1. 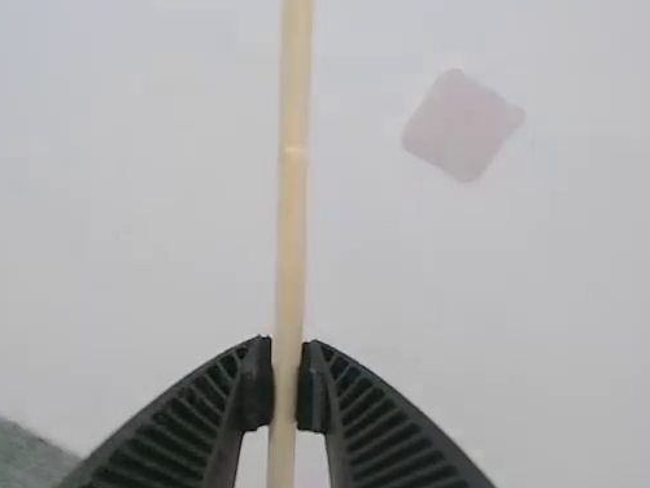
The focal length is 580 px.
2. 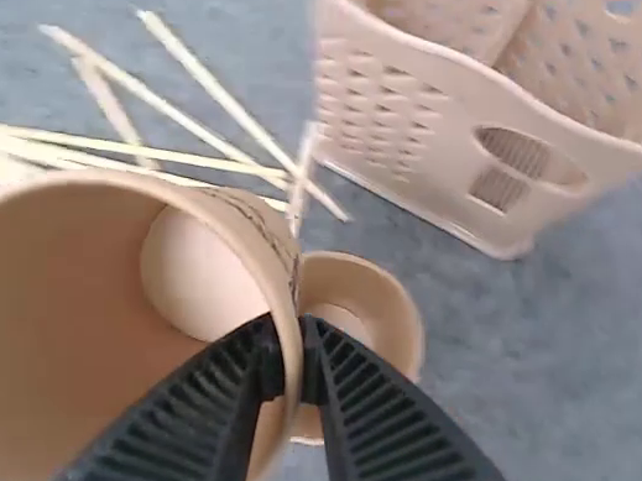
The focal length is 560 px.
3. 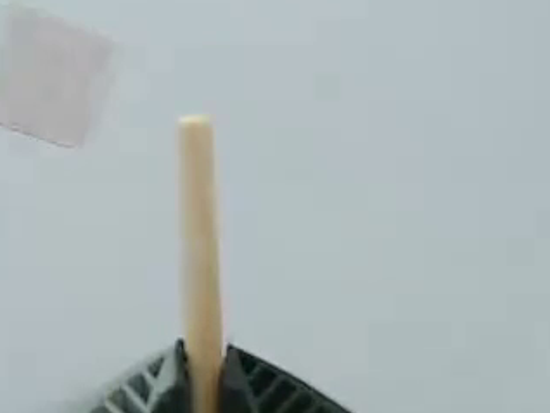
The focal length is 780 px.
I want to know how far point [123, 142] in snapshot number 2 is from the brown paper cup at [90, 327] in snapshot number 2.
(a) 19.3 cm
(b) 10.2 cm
a
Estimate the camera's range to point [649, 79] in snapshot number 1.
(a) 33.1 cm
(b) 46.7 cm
a
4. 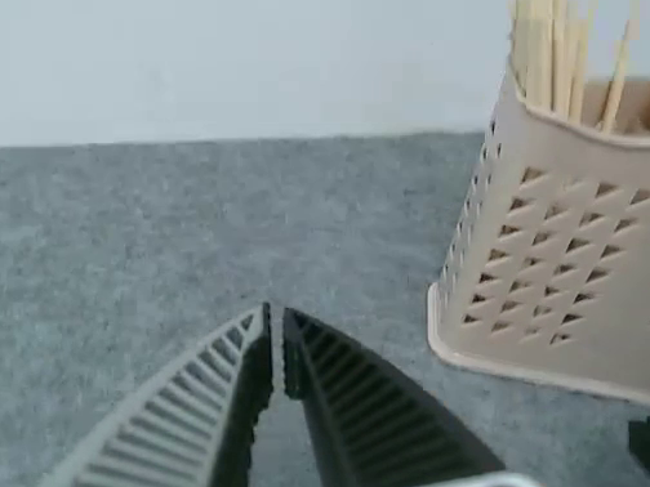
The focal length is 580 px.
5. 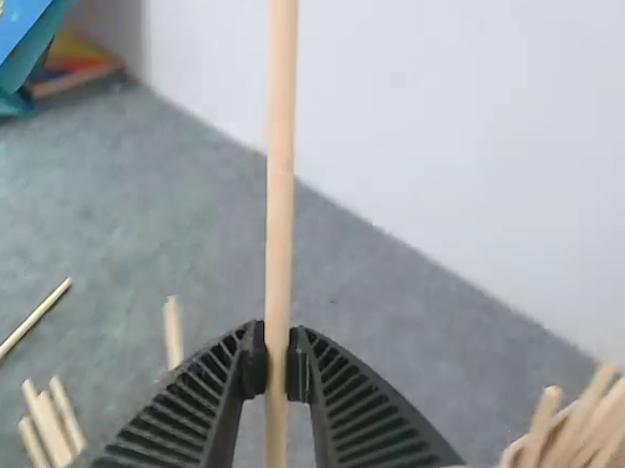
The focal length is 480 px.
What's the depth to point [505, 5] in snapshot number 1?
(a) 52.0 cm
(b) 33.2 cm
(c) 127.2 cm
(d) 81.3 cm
b
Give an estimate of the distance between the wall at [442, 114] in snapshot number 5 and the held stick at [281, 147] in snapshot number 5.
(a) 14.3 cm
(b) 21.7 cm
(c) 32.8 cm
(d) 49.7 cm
c
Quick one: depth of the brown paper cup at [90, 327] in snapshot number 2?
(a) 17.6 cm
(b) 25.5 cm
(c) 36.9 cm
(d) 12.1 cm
a
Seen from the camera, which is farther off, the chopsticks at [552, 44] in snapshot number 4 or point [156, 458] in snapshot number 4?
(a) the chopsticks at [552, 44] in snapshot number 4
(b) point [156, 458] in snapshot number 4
a
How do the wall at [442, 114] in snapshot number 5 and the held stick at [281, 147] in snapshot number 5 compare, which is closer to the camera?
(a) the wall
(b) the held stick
b
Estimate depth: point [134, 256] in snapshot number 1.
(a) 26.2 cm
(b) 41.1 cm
b
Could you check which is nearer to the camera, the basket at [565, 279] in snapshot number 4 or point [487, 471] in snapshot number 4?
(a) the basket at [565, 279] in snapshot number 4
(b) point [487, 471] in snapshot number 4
b
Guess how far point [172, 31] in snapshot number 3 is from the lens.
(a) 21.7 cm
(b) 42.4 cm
b
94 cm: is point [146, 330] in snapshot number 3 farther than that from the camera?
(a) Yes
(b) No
b
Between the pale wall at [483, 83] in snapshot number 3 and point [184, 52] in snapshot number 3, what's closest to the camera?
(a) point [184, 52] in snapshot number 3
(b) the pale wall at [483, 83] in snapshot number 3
a
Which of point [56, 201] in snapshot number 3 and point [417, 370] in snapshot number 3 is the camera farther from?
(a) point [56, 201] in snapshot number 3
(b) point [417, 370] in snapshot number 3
b
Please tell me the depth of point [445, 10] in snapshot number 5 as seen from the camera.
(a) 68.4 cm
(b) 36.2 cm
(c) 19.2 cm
b
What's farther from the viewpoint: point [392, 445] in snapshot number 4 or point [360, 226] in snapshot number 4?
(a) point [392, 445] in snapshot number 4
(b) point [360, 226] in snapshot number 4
b
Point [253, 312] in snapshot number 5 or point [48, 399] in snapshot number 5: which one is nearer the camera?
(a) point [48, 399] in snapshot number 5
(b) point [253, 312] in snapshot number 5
a
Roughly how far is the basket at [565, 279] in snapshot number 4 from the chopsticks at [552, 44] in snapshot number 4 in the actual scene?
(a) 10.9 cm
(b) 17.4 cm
a
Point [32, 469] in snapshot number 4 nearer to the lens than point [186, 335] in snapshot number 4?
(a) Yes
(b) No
a
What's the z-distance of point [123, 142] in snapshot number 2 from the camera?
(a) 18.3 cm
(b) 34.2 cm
b
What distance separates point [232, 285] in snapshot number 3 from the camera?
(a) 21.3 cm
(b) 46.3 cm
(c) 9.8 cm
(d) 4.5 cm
b
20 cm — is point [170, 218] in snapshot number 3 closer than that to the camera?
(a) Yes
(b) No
b
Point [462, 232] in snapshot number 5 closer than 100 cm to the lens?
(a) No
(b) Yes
b
